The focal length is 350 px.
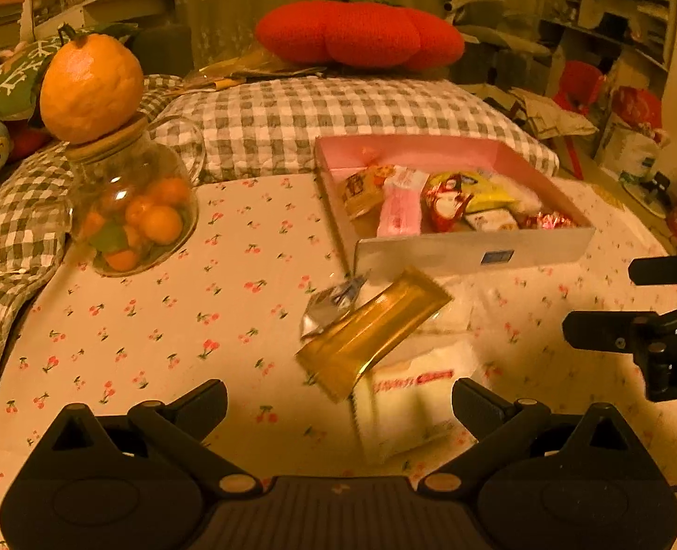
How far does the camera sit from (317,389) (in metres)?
0.211

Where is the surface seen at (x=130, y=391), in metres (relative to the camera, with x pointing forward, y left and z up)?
(0.201, 0.145, -0.079)

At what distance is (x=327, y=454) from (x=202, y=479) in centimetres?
13.8

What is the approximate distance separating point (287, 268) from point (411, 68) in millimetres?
428

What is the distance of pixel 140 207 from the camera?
271mm

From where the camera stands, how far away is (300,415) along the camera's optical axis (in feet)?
0.647

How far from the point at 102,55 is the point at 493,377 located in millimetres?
374

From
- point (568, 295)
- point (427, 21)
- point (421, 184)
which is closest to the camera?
point (568, 295)

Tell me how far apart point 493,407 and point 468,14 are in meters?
1.993

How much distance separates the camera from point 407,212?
29.3cm

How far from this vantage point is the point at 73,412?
7.1 centimetres

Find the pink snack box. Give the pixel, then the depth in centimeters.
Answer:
(474,259), 27.0 centimeters

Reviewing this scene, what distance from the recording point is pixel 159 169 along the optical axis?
0.936 feet

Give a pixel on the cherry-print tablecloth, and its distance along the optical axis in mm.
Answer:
[155, 319], 246 mm

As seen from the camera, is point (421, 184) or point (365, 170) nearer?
point (365, 170)

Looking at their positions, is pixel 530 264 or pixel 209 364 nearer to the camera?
pixel 209 364

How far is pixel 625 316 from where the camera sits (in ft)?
0.355

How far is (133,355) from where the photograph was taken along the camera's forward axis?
0.730ft

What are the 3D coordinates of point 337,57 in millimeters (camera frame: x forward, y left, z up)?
(458, 2, 334)
